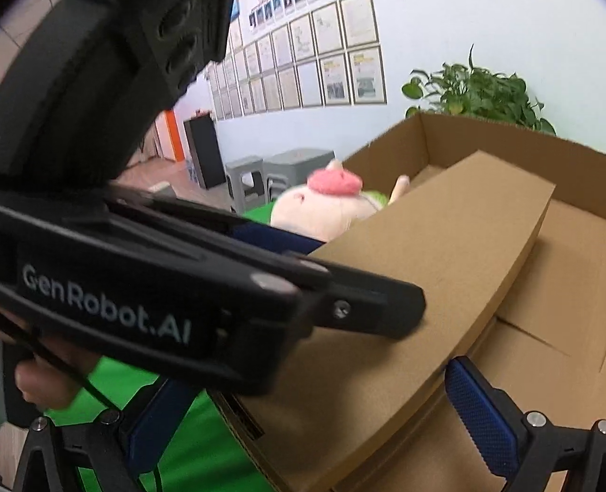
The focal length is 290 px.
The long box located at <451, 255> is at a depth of 134 millimetres.
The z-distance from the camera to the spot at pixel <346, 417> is 86 millimetres.
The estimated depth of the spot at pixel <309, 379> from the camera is 99 millimetres.
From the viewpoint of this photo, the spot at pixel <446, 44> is 847 millimetres away.
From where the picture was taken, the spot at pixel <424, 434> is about 130 millimetres away.
